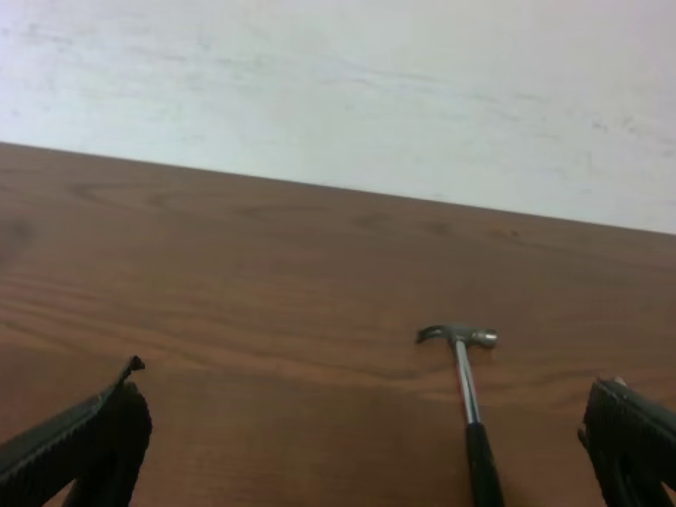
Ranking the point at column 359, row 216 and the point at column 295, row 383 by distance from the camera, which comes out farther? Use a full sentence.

Looking at the point at column 359, row 216 and the point at column 295, row 383, the one further back is the point at column 359, row 216.

